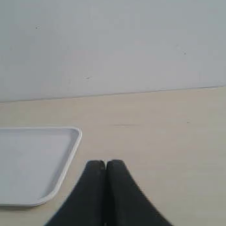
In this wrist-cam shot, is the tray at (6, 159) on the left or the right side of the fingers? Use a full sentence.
The lateral correction needed for the tray at (6, 159) is to the left.
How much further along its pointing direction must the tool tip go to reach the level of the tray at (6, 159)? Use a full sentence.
To be level with the tray at (6, 159), the gripper must still advance 35.1 centimetres.
